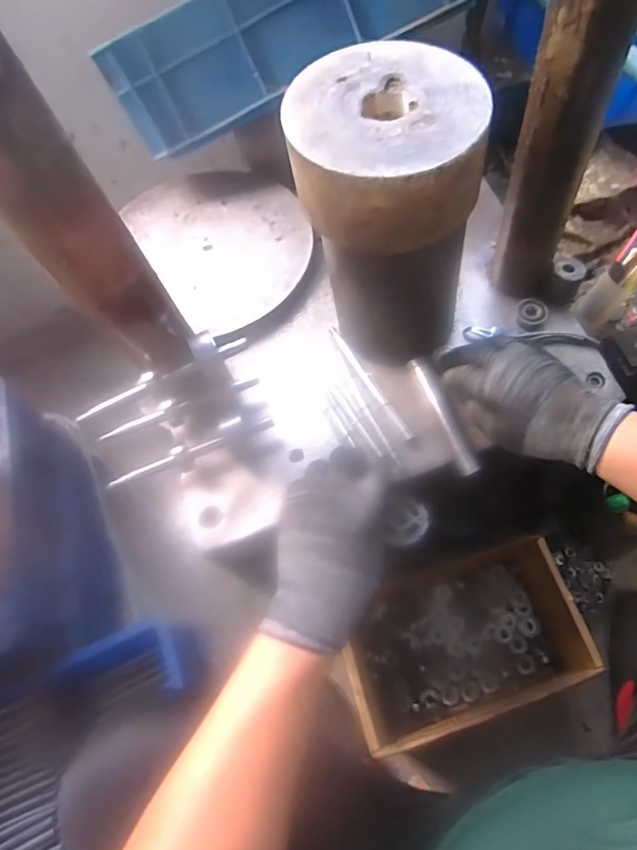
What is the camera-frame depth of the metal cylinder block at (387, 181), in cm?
46.8
